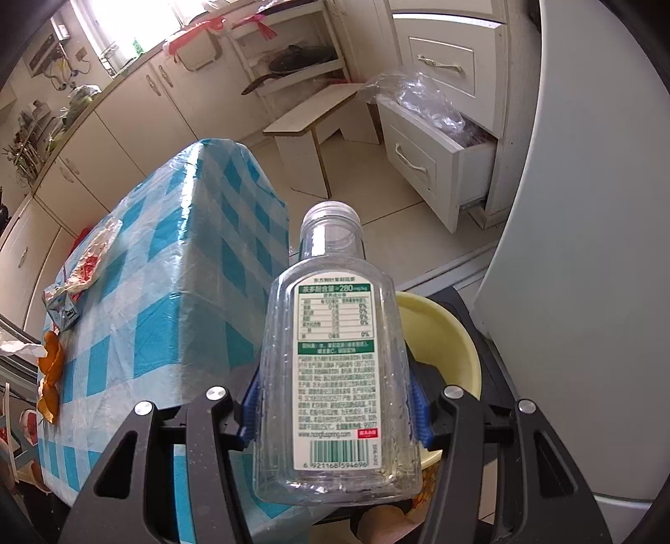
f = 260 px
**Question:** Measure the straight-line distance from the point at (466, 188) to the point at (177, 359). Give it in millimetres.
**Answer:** The point at (177, 359) lies at a distance from the point at (466, 188) of about 523 mm.

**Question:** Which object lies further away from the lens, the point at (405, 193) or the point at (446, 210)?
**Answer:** In this photo, of the point at (405, 193) and the point at (446, 210), the more distant one is the point at (405, 193).

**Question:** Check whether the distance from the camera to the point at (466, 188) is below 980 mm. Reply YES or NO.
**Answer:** YES

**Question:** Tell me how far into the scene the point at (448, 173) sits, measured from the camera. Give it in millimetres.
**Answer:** Measured from the camera, the point at (448, 173) is 409 mm away.

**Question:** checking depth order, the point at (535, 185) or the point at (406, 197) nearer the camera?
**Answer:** Looking at the point at (535, 185) and the point at (406, 197), the camera sits closer to the point at (535, 185).

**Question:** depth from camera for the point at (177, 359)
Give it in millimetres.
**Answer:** Looking through the camera, the point at (177, 359) is about 133 mm away.

